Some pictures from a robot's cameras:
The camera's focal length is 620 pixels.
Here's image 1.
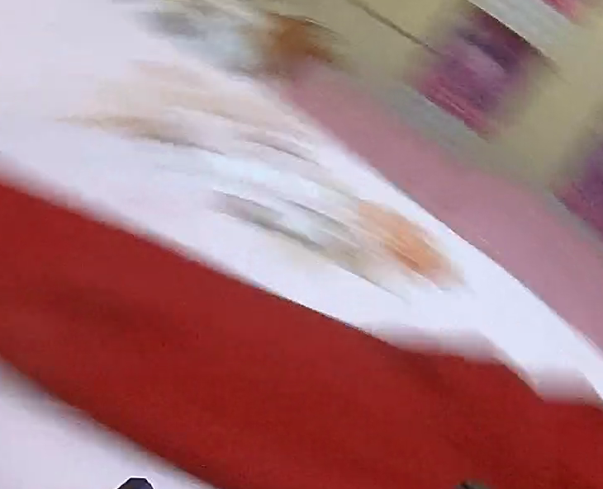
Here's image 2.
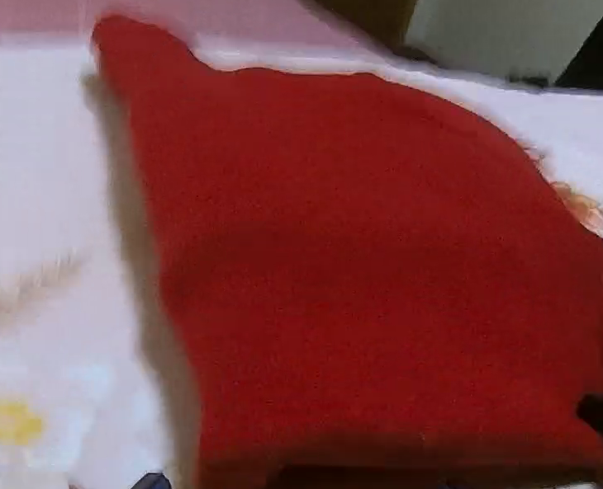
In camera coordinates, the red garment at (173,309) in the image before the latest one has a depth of 0.215 m.
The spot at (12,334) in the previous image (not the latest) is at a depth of 0.168 m.
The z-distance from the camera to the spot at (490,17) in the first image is 2.359 m.
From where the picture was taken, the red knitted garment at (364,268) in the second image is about 0.190 m away.
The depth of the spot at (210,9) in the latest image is 1.426 m.
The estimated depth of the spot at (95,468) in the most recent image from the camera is 0.149 m.
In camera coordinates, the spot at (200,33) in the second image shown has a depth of 1.253 m.
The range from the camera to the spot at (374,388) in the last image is 0.154 m.
